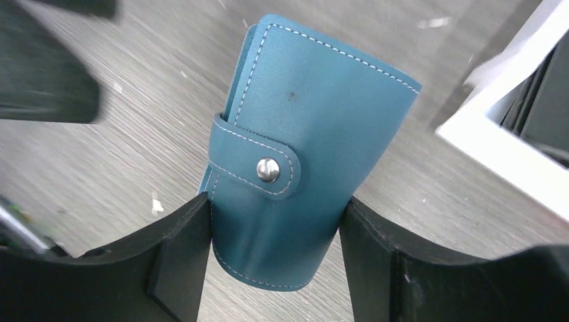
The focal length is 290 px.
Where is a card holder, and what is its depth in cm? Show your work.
Position in the image: (304, 127)
Endpoints: (229, 273), (342, 43)
Size in pixels = sqrt((342 - 229)**2 + (273 - 43)**2) = 256 px
Physical size ~ 10.3 cm
Depth = focal length * physical size / size in pixels = 290 * 10.3 / 256 = 11.7 cm
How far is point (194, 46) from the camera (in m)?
0.27
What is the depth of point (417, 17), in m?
0.24
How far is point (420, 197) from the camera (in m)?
0.24
